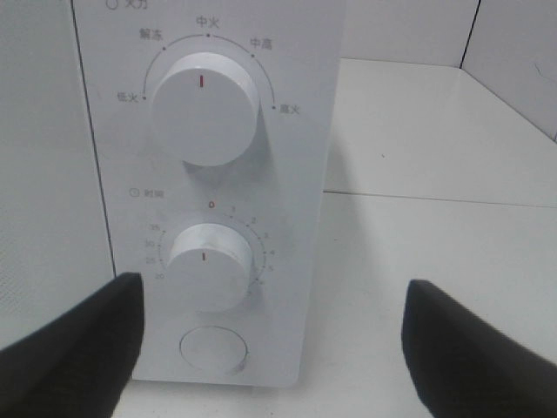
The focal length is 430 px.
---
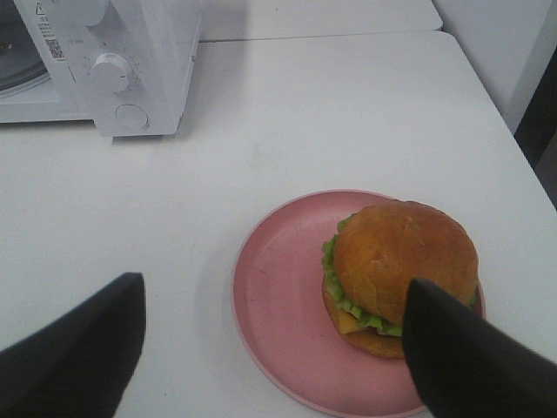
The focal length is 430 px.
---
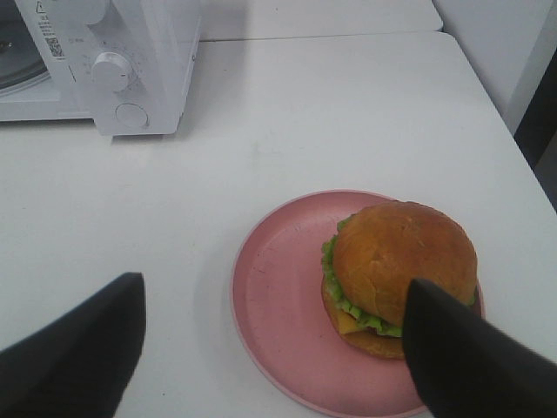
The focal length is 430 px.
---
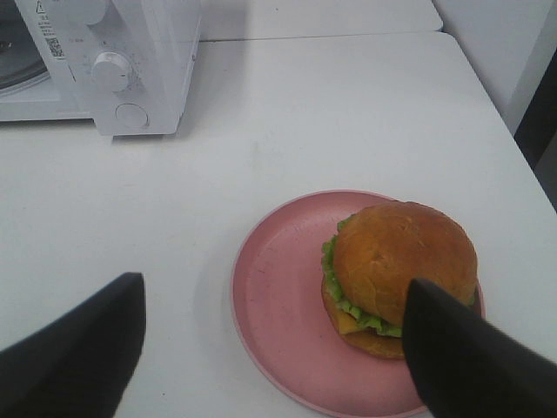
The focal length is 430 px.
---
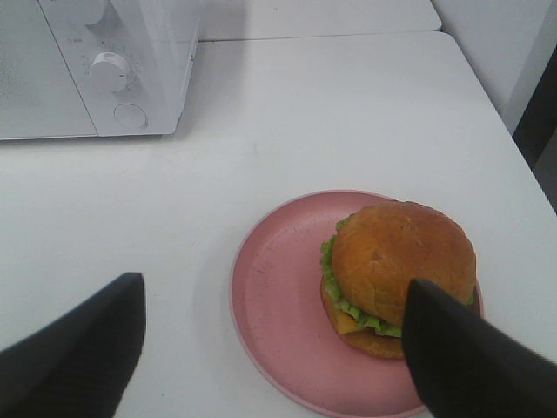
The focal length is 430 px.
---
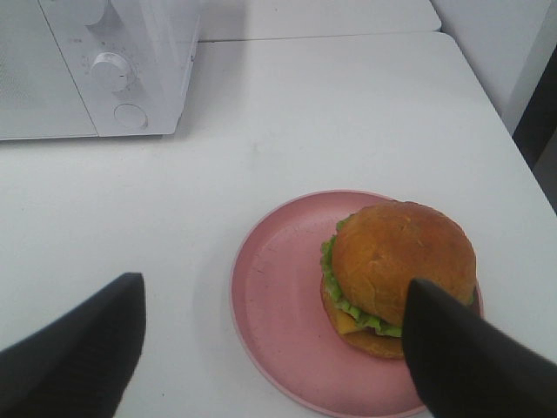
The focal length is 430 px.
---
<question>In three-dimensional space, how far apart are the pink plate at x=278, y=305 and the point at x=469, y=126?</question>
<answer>32.9 centimetres</answer>
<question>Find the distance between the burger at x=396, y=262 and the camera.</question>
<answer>29.1 centimetres</answer>
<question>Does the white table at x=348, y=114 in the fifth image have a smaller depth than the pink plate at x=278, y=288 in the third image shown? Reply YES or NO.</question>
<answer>NO</answer>
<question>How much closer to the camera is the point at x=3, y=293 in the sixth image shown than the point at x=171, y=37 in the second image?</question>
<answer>10.8 centimetres</answer>
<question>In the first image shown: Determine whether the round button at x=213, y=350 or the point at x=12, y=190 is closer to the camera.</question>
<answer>The point at x=12, y=190</answer>
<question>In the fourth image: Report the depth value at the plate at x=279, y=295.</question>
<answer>37.5 centimetres</answer>
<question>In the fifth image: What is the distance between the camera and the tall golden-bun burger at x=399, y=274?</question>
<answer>28.7 centimetres</answer>
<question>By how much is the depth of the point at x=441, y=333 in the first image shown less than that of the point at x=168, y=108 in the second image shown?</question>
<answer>39.8 centimetres</answer>
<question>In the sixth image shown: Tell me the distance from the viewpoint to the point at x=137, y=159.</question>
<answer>52.0 centimetres</answer>
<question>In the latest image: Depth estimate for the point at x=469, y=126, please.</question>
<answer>52.7 centimetres</answer>
